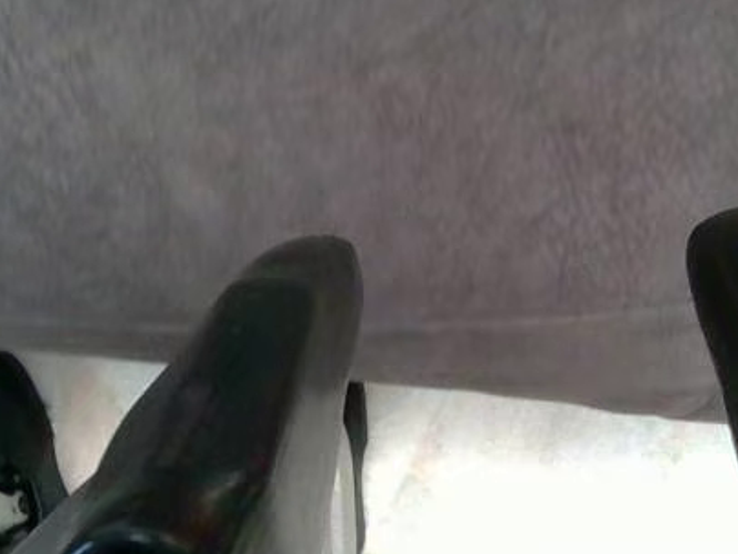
> Range to pixel x=234, y=119?
(1) 21.2 cm
(2) 15.1 cm
(3) 10.8 cm
(4) 7.7 cm
1
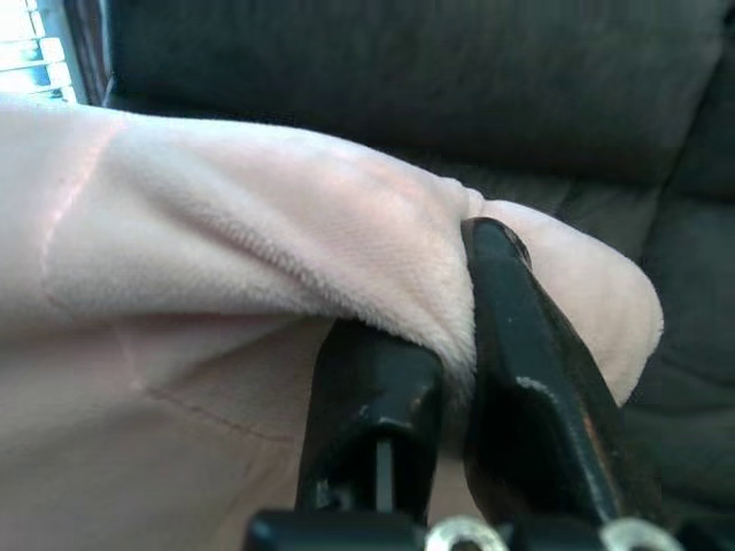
> Range to pixel x=168, y=175?
(1) 4.6 cm
(2) 6.6 cm
(3) 9.5 cm
2
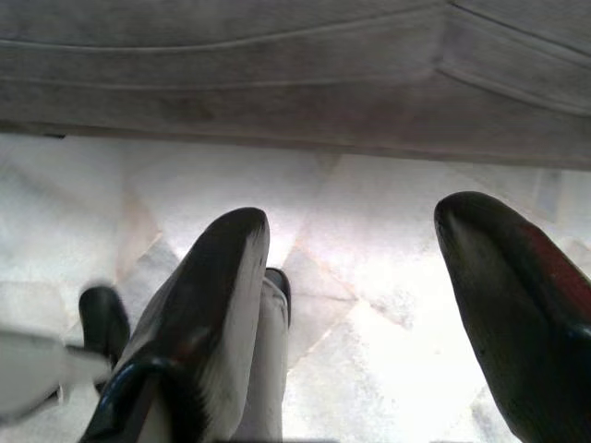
> Range to pixel x=305, y=342?
(1) 133.0 cm
(2) 13.2 cm
(3) 61.5 cm
(4) 28.5 cm
3
